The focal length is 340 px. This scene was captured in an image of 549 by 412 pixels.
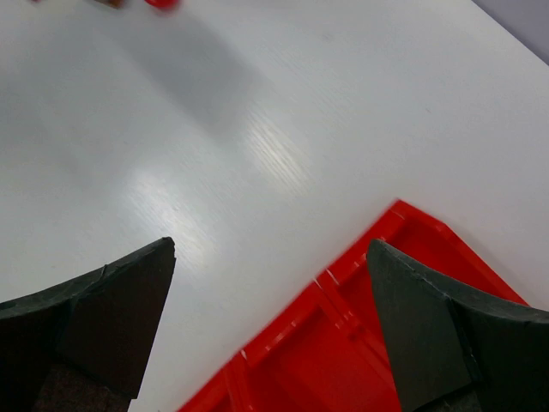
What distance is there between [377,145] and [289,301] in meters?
0.201

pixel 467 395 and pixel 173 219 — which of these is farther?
pixel 173 219

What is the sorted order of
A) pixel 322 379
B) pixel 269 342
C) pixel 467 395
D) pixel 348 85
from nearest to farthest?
1. pixel 467 395
2. pixel 269 342
3. pixel 322 379
4. pixel 348 85

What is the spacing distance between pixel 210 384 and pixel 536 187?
0.399 meters

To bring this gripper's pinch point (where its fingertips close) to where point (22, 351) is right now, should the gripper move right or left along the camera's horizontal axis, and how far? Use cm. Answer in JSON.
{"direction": "left", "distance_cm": 4.4}

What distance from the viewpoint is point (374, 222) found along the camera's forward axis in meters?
0.366

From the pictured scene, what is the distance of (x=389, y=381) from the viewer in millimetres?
281

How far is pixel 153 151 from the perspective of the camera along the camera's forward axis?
0.417 m

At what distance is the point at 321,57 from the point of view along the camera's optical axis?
0.400 m

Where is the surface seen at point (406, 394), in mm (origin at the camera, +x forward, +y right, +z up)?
(103, 38, -59)

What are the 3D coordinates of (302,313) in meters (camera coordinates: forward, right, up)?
(0.329, 0.020, -0.107)

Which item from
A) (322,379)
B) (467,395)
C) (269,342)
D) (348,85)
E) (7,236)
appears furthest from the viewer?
(7,236)

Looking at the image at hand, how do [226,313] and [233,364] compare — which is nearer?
[233,364]

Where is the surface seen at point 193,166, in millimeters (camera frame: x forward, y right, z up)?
(407, -106, 45)

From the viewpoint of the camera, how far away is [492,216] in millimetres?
356

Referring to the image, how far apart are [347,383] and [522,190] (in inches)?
10.90

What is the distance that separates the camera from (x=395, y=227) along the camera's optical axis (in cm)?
32.6

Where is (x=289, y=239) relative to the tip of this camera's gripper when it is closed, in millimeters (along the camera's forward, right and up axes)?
(234, 14, -21)

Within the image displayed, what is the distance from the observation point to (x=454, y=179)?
0.365m

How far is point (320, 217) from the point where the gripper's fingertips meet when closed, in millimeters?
237

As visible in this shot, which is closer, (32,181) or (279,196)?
(279,196)

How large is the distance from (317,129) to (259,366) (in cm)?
26.3

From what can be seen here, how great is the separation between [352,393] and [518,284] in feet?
0.682

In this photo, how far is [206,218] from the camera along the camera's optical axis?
0.399 meters

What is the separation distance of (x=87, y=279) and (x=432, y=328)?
0.314ft

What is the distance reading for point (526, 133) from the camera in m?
0.360

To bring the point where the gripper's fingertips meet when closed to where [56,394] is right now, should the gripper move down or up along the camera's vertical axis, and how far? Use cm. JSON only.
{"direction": "down", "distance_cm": 2.4}
